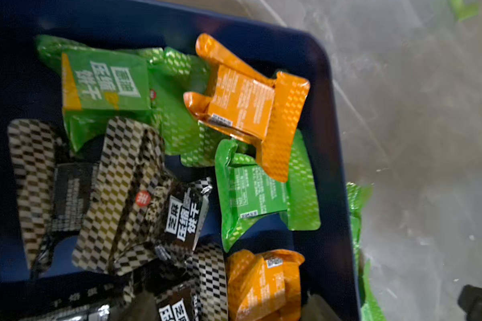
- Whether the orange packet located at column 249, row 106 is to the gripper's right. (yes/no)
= Yes.
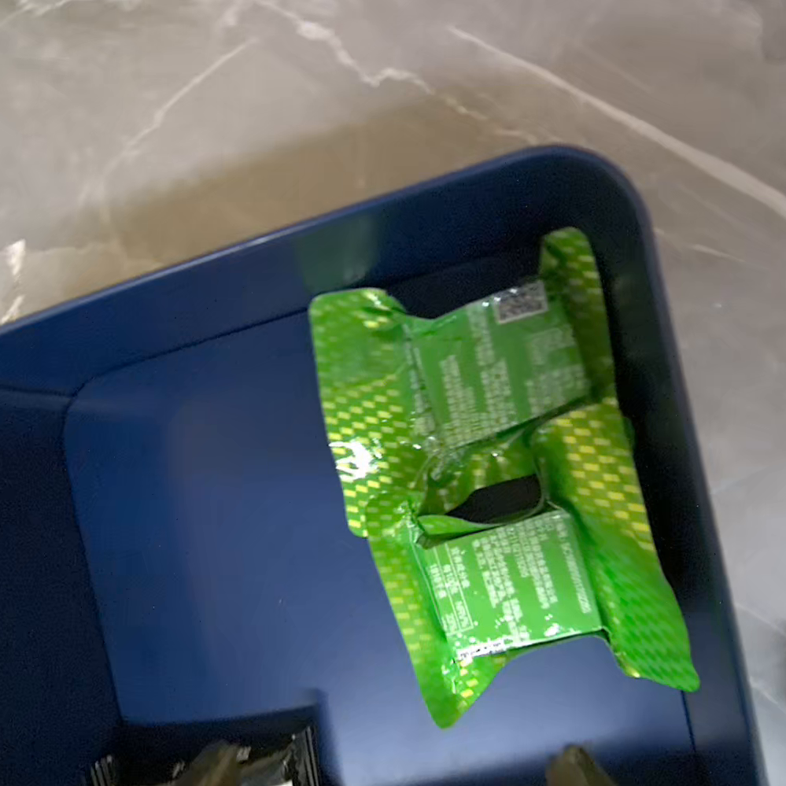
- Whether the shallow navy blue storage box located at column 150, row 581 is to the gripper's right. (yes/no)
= No.
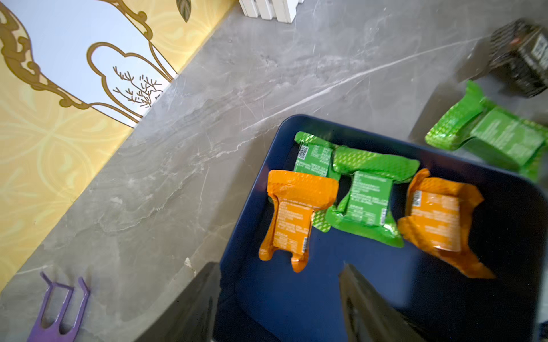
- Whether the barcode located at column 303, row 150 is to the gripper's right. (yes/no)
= Yes.
